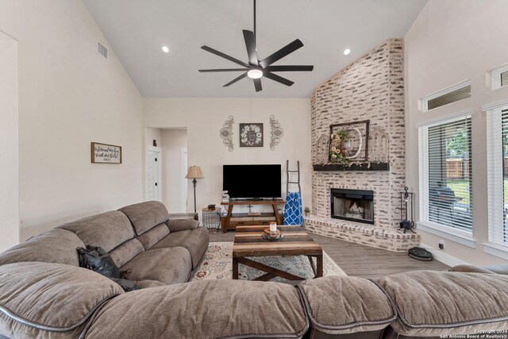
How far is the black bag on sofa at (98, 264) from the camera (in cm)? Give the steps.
Edges: (76, 251), (118, 268)
Real size ≈ 37.3 cm
Apparent size = √((118 - 76)² + (268 - 251)²) = 45 px
Focal length ≈ 190 px
Distance from the camera = focal length · real size / apparent size = 190 · 37.3 / 45 = 157.5 cm
